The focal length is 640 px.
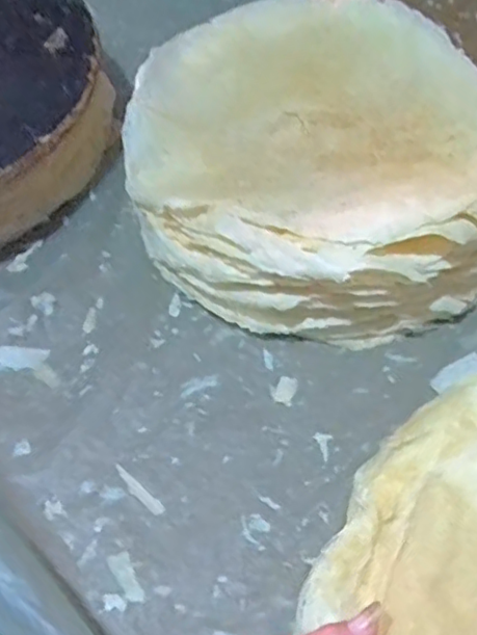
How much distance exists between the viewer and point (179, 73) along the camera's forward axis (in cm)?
63.0

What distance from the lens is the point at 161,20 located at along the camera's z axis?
84.3cm

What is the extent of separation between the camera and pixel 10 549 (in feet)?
1.468

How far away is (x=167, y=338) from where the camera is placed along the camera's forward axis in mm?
573

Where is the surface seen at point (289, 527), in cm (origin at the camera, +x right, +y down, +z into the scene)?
(3.8, 15.8, 47.9)

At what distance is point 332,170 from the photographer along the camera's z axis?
0.593m

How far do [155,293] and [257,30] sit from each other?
29.9cm

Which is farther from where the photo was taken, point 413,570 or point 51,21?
point 51,21

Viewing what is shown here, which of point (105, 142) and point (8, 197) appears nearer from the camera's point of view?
point (8, 197)

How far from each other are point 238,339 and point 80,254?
17.8cm

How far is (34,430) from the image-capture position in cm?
52.8

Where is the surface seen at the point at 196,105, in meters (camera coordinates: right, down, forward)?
(-0.040, -0.205, 0.624)

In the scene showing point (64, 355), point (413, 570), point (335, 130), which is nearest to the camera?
point (413, 570)

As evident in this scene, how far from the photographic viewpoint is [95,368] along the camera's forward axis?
1.834ft

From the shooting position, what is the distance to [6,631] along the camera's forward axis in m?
0.411

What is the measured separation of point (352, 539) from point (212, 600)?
109 millimetres

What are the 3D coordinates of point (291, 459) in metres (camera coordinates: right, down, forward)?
(0.042, 0.114, 0.511)

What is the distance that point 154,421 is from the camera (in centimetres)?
52.8

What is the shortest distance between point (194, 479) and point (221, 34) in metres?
0.447

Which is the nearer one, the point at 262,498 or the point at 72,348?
the point at 262,498

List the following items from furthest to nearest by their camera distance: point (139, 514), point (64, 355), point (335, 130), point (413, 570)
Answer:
point (335, 130)
point (64, 355)
point (139, 514)
point (413, 570)

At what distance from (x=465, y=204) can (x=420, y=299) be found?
0.084 m

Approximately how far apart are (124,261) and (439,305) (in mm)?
298
